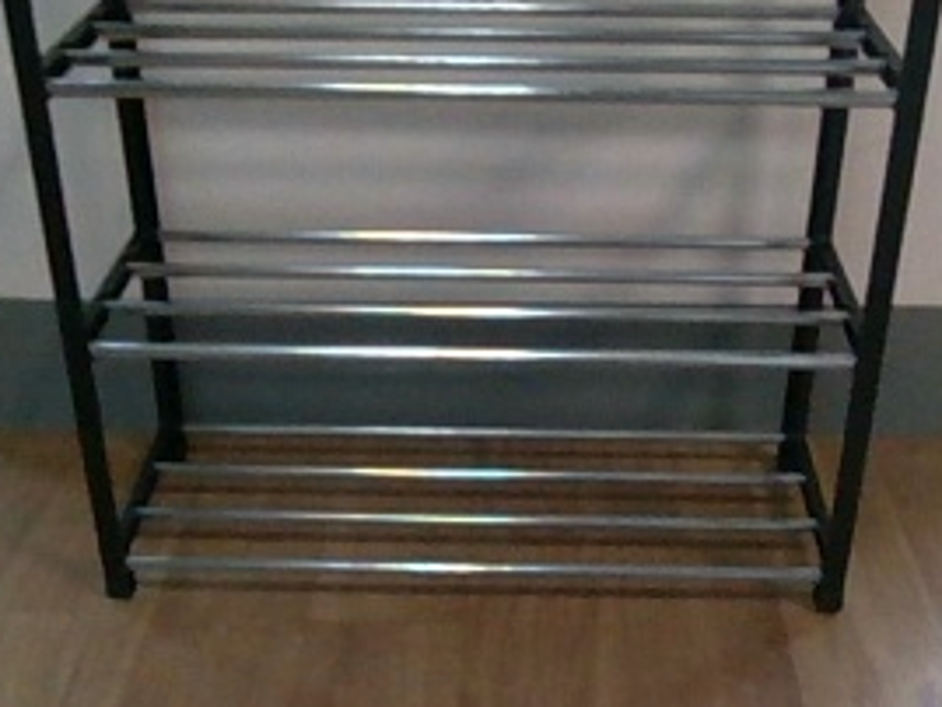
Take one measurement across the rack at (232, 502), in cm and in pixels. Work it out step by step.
True size ≈ 48.9 cm
Edge pixels: (22, 113), (922, 113)
Size in the image = 922 − 22 = 900 px
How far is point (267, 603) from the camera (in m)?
0.929
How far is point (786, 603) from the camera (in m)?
0.927
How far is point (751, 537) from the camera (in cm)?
99.3
